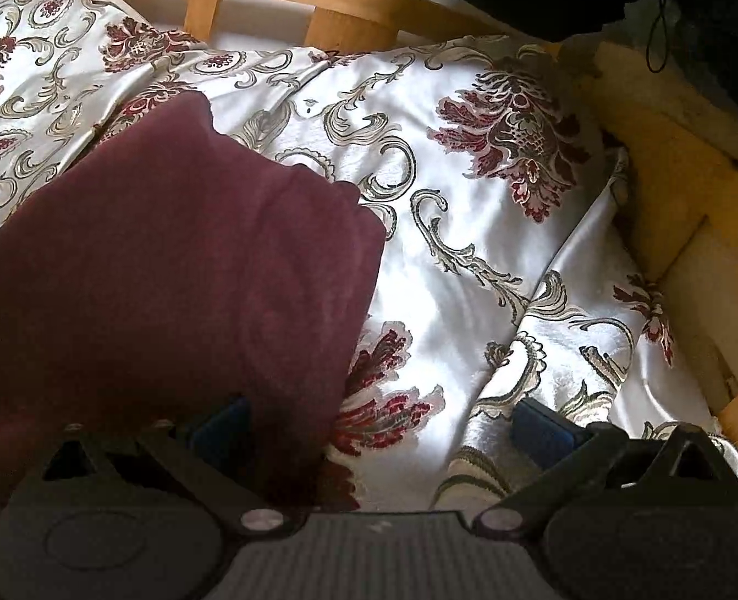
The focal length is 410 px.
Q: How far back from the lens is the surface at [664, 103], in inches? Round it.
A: 12
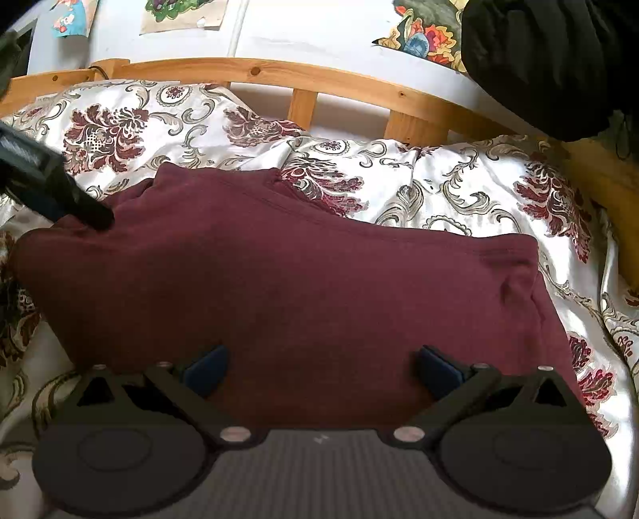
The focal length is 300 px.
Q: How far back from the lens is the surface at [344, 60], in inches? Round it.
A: 20
